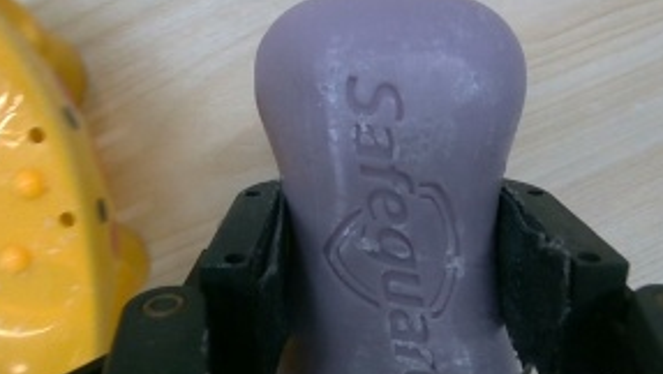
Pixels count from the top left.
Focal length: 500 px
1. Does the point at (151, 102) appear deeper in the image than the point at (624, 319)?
Yes
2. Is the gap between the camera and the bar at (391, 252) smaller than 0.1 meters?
Yes
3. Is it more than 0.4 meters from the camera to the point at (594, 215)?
No
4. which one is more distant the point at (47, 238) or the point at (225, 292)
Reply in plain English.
Comparing how far the point at (47, 238) and the point at (225, 292) are from the camera, the farther is the point at (47, 238).
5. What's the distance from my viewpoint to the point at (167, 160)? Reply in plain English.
In this image, the depth of the point at (167, 160) is roughly 0.161 meters.
